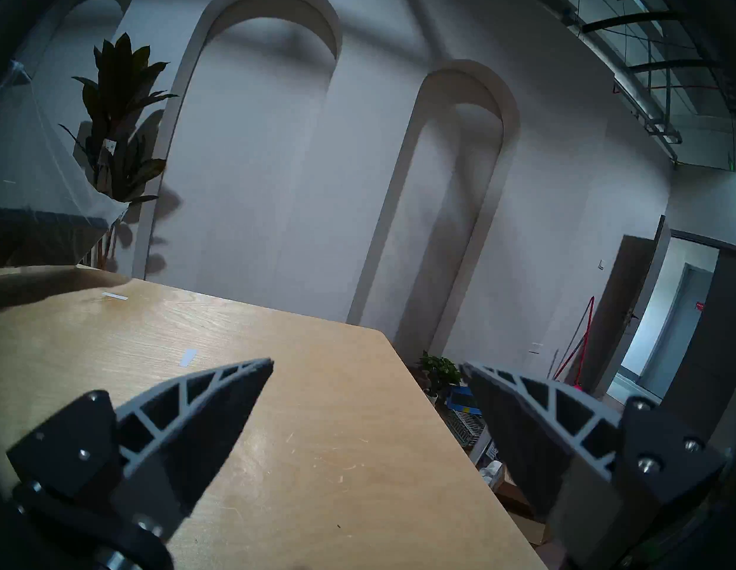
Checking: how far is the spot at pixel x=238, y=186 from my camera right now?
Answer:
1.64 meters
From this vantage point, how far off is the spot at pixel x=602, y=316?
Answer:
2.80 meters
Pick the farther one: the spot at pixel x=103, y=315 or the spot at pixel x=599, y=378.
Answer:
the spot at pixel x=599, y=378
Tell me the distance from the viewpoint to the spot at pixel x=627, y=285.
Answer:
2.69 meters
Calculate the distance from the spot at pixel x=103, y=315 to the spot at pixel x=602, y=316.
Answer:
3.82 meters
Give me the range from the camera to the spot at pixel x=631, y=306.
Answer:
2.58 meters
